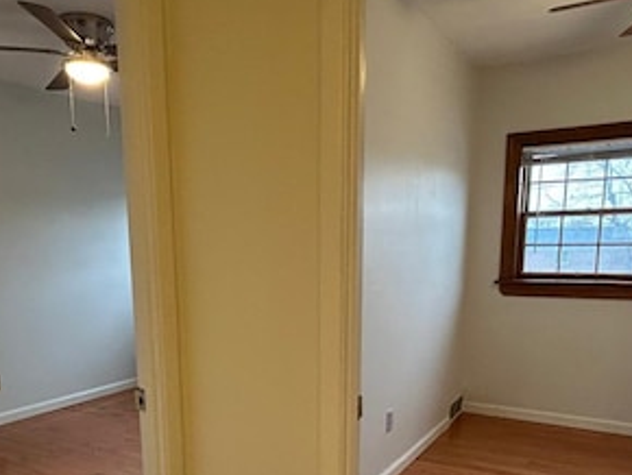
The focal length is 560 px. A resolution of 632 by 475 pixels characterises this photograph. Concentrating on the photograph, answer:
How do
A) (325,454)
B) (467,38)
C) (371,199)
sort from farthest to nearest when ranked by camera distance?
(467,38) > (371,199) > (325,454)

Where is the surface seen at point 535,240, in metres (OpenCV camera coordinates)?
(1.57, 0.08, 4.26)

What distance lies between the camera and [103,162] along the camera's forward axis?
16.7 feet

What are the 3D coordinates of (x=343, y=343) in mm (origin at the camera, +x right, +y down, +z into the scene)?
(60, 261, 1316)

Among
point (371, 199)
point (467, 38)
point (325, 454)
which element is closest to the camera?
point (325, 454)

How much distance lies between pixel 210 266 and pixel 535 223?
3330 millimetres

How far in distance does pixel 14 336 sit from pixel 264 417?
3.58 m

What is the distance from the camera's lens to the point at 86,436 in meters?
3.74

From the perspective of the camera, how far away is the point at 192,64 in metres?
1.52

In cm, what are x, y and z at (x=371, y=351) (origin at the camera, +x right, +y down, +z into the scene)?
(27, 60, 282)

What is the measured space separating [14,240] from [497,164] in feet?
12.1

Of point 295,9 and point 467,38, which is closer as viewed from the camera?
point 295,9

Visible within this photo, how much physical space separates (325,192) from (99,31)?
7.72 feet

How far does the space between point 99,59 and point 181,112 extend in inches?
68.5

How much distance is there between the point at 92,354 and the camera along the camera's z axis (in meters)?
4.81

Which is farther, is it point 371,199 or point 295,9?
point 371,199

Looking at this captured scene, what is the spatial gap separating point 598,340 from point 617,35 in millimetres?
1904

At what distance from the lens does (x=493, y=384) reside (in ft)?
14.1

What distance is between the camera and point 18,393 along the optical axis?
4157 millimetres

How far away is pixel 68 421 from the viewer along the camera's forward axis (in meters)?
4.09

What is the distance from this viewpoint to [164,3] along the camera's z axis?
5.08ft

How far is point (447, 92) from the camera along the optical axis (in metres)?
3.81

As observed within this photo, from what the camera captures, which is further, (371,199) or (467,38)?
(467,38)
